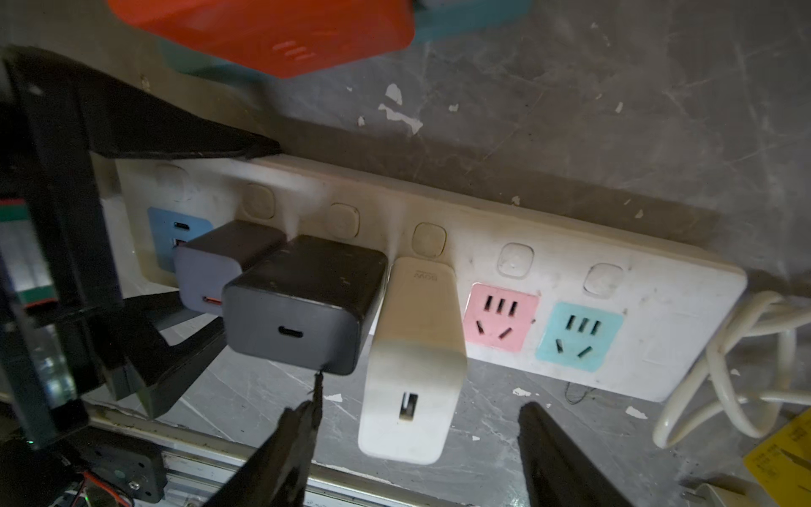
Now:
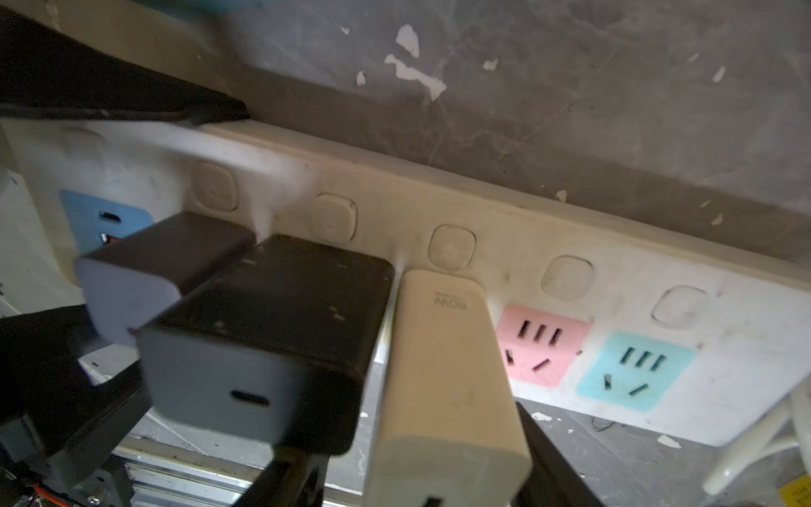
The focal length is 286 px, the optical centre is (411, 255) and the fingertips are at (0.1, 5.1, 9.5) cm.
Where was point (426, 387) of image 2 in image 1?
[402, 321]
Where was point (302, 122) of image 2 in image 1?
[319, 154]
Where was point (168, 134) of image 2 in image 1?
[229, 166]
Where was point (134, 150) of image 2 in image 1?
[205, 178]
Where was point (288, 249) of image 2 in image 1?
[310, 244]
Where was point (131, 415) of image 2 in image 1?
[199, 366]
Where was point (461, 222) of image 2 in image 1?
[434, 220]
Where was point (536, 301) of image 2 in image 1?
[494, 280]
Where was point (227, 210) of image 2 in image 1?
[266, 218]
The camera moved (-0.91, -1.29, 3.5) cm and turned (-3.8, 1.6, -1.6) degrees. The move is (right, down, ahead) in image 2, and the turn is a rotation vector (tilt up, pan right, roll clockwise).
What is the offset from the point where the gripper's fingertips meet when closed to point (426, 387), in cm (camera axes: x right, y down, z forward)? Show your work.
In image 1: (402, 321)
Lens distortion: small
With the camera's turn undone = (402, 321) rotated by (3.8, -1.6, 1.6) degrees = (393, 301)
Shift in y = 301 - 387 = -86 px
Pixels from centre = 301 - 255 = 46 px
Depth = (focal length * move down - pixels from centre * move ahead) / shift = (286 * (-1.29) - 46 * 3.5) / (-86) = (-368.94 - 161) / (-86) = -529.94 / (-86) = 6.2 cm
Right of the camera = (x - centre x) * depth / focal length = (426 - 411) * 6.2 / 286 = 0.3 cm
Down from the camera = (y - centre y) * depth / focal length = (387 - 255) * 6.2 / 286 = 2.9 cm
Offset = (right, down, depth) - fingertips = (0.3, 2.9, 6.2) - (0.1, 5.1, 9.5) = (0.2, -2.2, -3.3) cm
Between the fingers? no
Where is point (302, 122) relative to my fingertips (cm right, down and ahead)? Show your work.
In image 1: (319, 154)
Lens distortion: small
With the camera's turn undone = (319, 154) rotated by (3.8, -1.6, 1.6) degrees = (311, 128)
Shift in x = 311 - 302 = 9 px, too small to triangulate
Depth ~ 11.4 cm
Right of the camera ~ -4.4 cm
Down from the camera ~ -5.0 cm
Offset = (right, down, depth) - fingertips = (-4.4, -5.0, 11.4) - (0.1, 5.1, 9.5) = (-4.5, -10.1, 1.9) cm
Between the fingers? no
